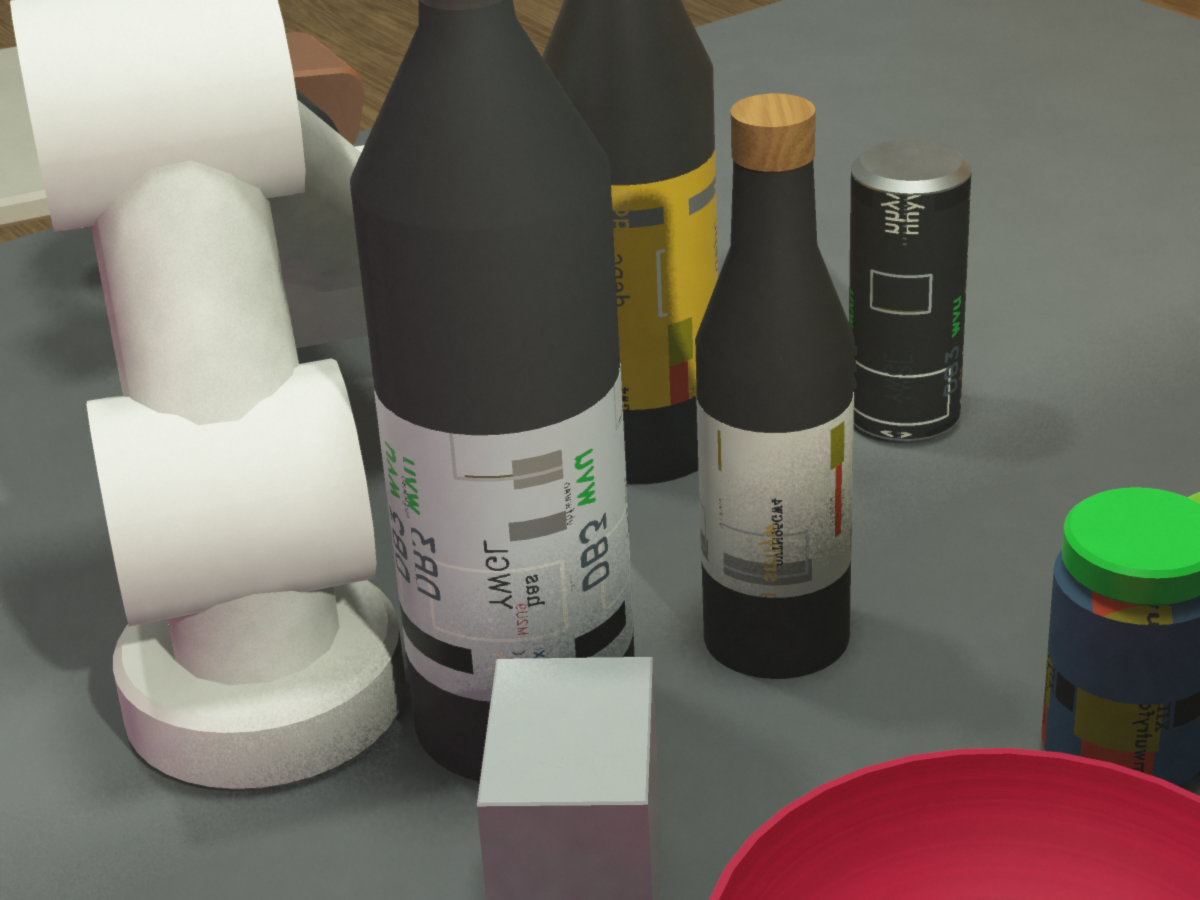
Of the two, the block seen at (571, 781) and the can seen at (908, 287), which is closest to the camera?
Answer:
The block is the nearer one.
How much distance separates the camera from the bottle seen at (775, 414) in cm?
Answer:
I'd estimate 79.7 cm.
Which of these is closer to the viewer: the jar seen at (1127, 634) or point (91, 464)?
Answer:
Should be the jar seen at (1127, 634).
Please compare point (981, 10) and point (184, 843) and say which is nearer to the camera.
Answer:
I'd say point (184, 843).
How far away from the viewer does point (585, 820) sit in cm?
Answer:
The camera is 67.9 cm from point (585, 820).
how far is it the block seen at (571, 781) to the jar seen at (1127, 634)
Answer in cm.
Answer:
Roughly 20.7 cm in a straight line.
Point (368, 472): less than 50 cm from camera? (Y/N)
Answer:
N.
